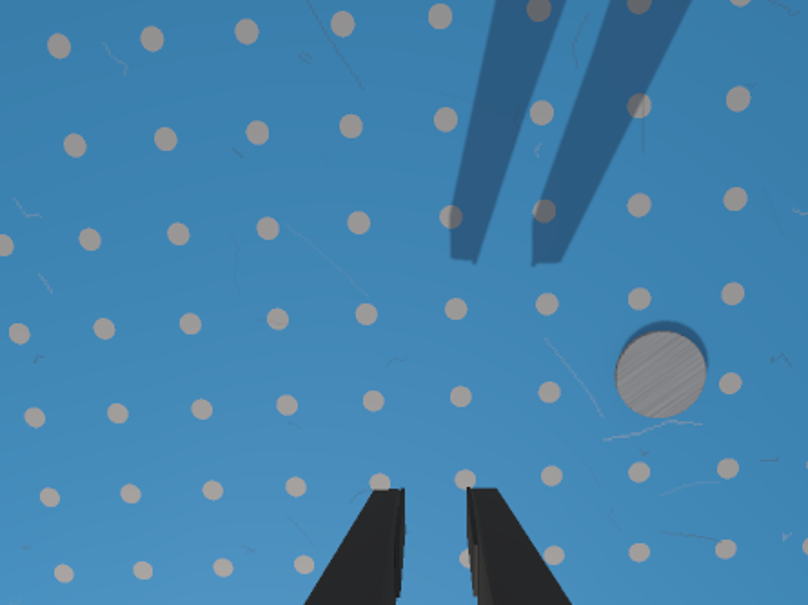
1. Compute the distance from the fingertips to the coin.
My estimate: 68 millimeters.
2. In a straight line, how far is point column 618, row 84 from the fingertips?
Roughly 103 millimeters.
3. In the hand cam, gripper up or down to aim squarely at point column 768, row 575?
Down in the wrist-cam view.
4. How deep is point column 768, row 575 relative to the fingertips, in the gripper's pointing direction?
Point column 768, row 575: 36 millimeters.
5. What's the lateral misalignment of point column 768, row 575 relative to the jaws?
Around 87 millimeters to the right.
